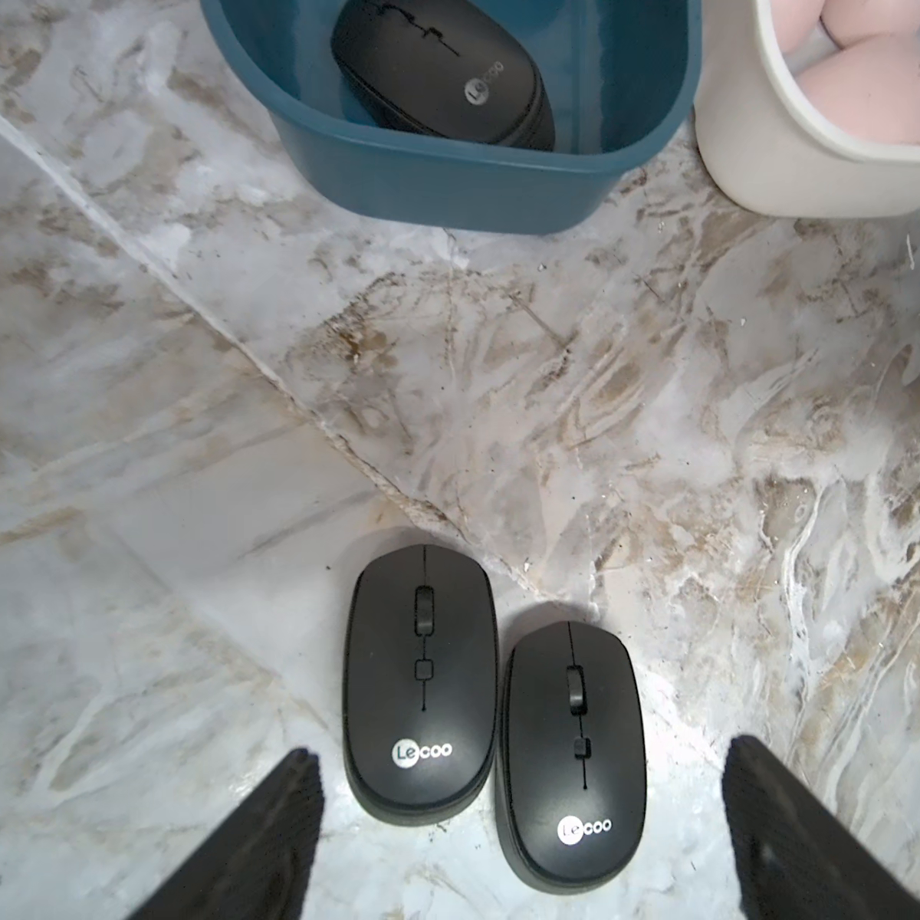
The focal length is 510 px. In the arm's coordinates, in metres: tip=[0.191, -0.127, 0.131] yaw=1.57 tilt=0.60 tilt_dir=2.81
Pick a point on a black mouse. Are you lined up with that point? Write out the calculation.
Black mouse: at (422, 615)
Going straight down, the gripper lands at: (455, 652)
Gap right in the image ≈ -0.012 m
Gap up in the image ≈ 0.013 m
Image right, in the arm's axes = (cos(yaw), sin(yaw)) = (cos(1.57), sin(1.57)) = (0.001, 1.000)
Image up, in the arm's axes = (-sin(yaw), cos(yaw)) = (-1.000, 0.001)
Move = gap right × image right + gap up × image up = -0.012 × (0.001, 1.000) + 0.013 × (-1.000, 0.001) = (-0.013, -0.012) m
New position = tip + move = (0.191, -0.127) + (-0.013, -0.012) = (0.178, -0.139) m
Distance to move = √((-0.013)² + (-0.012)²) = 0.018 m
Lined up (within 0.02 m)? 0.018 < 0.02, so yes
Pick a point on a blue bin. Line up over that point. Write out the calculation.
Blue bin: at (616, 52)
Going straight down, the gripper lands at: (455, 652)
Gap right in the image ≈ 0.070 m
Gap up in the image ≈ 0.240 m
Image right, in the arm's axes = (cos(yaw), sin(yaw)) = (cos(1.57), sin(1.57)) = (0.001, 1.000)
Image up, in the arm's axes = (-sin(yaw), cos(yaw)) = (-1.000, 0.001)
Move = gap right × image right + gap up × image up = 0.070 × (0.001, 1.000) + 0.240 × (-1.000, 0.001) = (-0.240, 0.070) m
New position = tip + move = (0.191, -0.127) + (-0.240, 0.070) = (-0.049, -0.057) m
Distance to move = √((-0.240)² + 0.070²) = 0.250 m
Lined up before moving (within 0.02 m)? 0.250 ≥ 0.02, so no
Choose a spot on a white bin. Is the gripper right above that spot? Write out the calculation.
White bin: at (790, 167)
Going straight down, the gripper lands at: (455, 652)
Gap right in the image ≈ 0.134 m
Gap up in the image ≈ 0.180 m
Image right, in the arm's axes = (cos(yaw), sin(yaw)) = (cos(1.57), sin(1.57)) = (0.001, 1.000)
Image up, in the arm's axes = (-sin(yaw), cos(yaw)) = (-1.000, 0.001)
Move = gap right × image right + gap up × image up = 0.134 × (0.001, 1.000) + 0.180 × (-1.000, 0.001) = (-0.180, 0.134) m
New position = tip + move = (0.191, -0.127) + (-0.180, 0.134) = (0.011, 0.007) m
Distance to move = √((-0.180)² + 0.134²) = 0.224 m
Lined up (within 0.02 m)? 0.224 ≥ 0.02, so no
